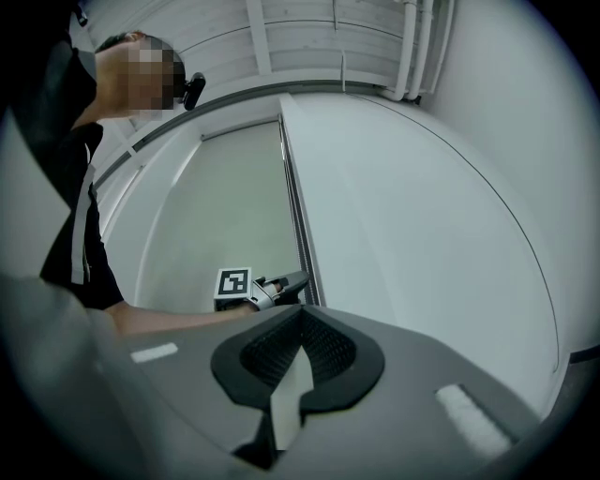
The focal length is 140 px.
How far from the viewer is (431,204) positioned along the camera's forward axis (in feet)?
0.865

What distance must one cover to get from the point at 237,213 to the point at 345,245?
477 millimetres

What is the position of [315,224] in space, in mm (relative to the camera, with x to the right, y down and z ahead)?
(21, -25, 252)

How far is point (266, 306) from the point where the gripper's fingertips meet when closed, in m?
0.148

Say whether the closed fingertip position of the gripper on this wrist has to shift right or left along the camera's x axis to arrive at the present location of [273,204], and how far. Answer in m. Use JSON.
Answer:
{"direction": "left", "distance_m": 0.118}

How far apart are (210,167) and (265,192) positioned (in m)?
0.486

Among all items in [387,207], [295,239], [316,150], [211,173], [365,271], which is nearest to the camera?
[365,271]

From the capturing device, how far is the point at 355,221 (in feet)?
0.823

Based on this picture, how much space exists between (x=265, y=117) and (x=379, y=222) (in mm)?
1287

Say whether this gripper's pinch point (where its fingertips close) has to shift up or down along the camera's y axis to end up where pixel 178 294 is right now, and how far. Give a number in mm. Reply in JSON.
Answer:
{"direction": "down", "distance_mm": 153}

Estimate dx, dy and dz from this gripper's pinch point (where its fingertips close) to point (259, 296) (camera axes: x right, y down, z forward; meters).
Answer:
(-0.070, 0.048, 0.120)

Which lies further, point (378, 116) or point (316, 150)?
point (378, 116)

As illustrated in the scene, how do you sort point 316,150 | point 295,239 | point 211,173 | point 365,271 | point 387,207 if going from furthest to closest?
point 211,173 → point 295,239 → point 316,150 → point 387,207 → point 365,271

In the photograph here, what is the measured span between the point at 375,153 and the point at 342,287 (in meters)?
0.400

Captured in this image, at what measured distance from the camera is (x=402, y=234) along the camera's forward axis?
0.233 metres

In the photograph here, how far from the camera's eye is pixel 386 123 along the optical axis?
1.655 feet

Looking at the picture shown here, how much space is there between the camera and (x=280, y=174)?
64.2 centimetres

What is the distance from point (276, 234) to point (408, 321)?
0.438 m

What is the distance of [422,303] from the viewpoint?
0.175 metres

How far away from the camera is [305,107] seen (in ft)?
2.050

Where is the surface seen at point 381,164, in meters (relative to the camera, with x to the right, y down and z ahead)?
(0.211, -0.203, 0.334)

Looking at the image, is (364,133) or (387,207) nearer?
(387,207)

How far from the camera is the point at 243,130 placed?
0.940m

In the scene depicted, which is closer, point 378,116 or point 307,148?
point 307,148

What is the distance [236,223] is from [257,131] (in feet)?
2.804

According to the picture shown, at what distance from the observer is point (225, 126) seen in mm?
923

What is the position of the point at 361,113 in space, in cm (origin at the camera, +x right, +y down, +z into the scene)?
(29.7, -64.7, 56.2)
